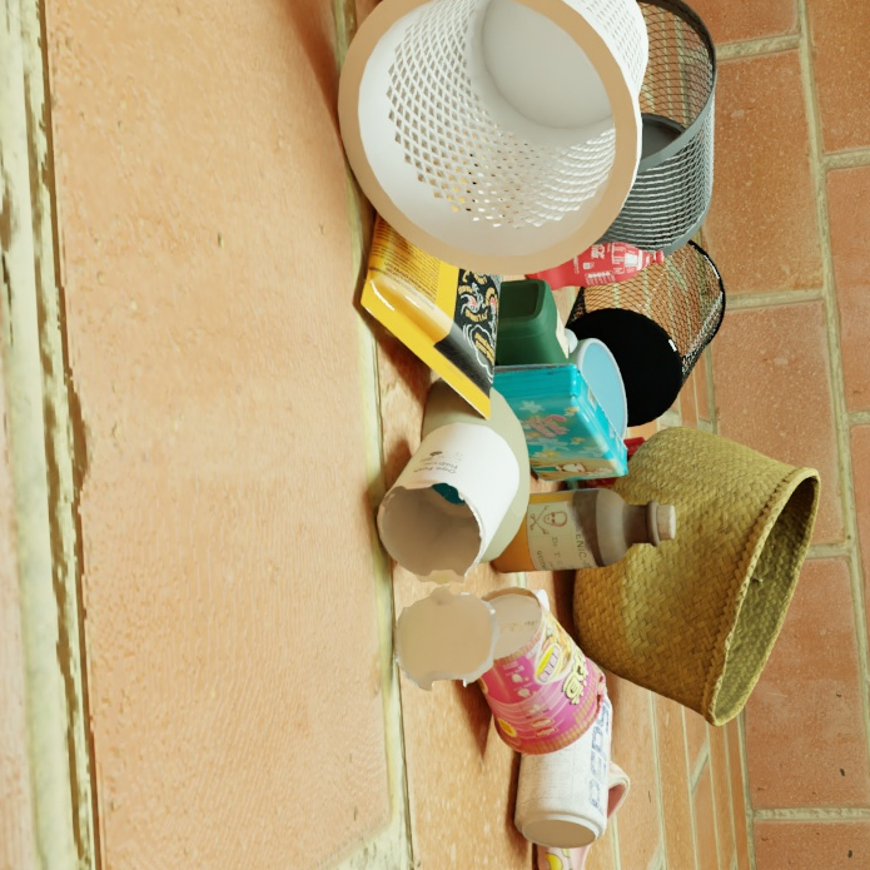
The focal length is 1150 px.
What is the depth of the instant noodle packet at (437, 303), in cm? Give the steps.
Edges: (378, 217), (487, 415)
Real size: about 16.8 cm
Apparent size = sqrt((487 - 378)^2 + (415 - 217)^2) = 226 px
Distance = focal length * real size / apparent size = 1150 * 16.8 / 226 = 85.5 cm
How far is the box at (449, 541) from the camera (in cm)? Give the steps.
Edges: (463, 423), (425, 688)
Real size: about 18.0 cm
Apparent size = sqrt((463 - 425)^2 + (688 - 423)^2) = 268 px
Distance = focal length * real size / apparent size = 1150 * 18.0 / 268 = 77.2 cm
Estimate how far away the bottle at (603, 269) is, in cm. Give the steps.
Edges: (526, 276), (663, 257)
Real size: about 14.4 cm
Apparent size = sqrt((663 - 526)^2 + (276 - 257)^2) = 138 px
Distance = focal length * real size / apparent size = 1150 * 14.4 / 138 = 120.0 cm
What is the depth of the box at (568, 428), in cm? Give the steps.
Edges: (497, 368), (626, 473)
Real size: about 15.3 cm
Apparent size = sqrt((626 - 497)^2 + (473 - 368)^2) = 166 px
Distance = focal length * real size / apparent size = 1150 * 15.3 / 166 = 106.0 cm
